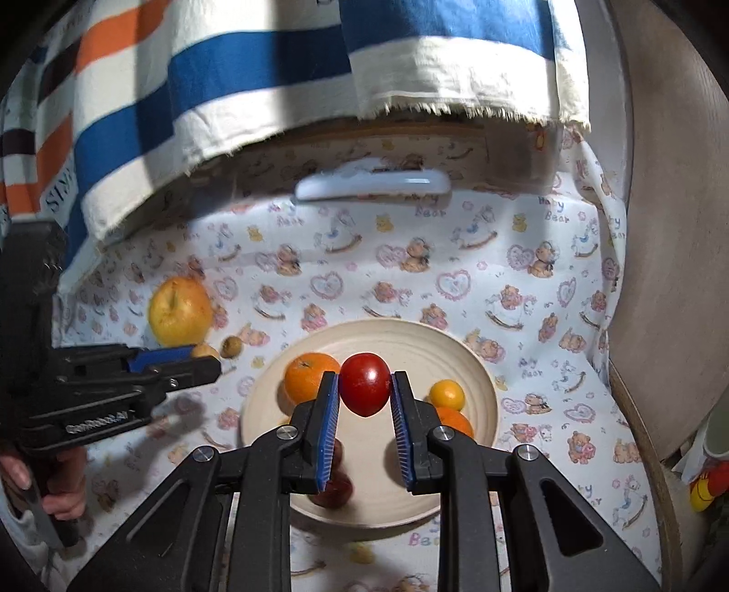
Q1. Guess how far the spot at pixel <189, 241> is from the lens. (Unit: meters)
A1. 0.278m

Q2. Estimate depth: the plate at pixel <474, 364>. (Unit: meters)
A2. 0.218m

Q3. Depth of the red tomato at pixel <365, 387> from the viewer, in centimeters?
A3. 11.0cm

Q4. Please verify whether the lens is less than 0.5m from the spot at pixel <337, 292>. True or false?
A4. true

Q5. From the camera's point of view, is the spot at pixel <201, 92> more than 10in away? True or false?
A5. false

